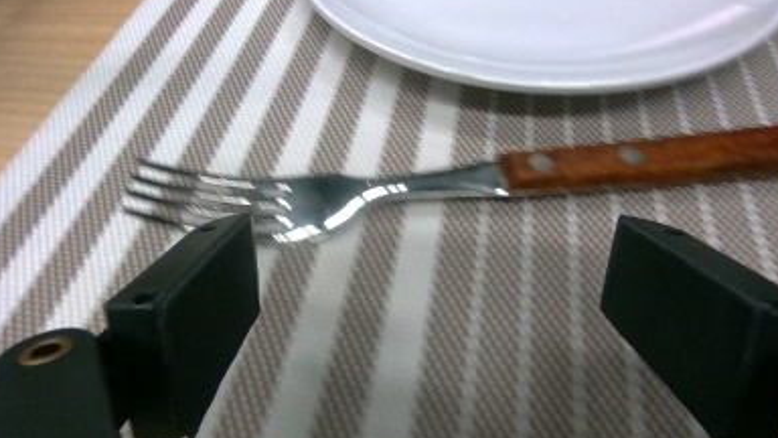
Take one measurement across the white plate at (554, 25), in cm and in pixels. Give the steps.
Real size ≈ 14.0 cm
Opposite edges: (343, 34), (772, 34)
Size in pixels = 772 - 343 = 429 px
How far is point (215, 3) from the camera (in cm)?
20.0
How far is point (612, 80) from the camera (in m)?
0.133
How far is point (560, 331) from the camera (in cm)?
11.1
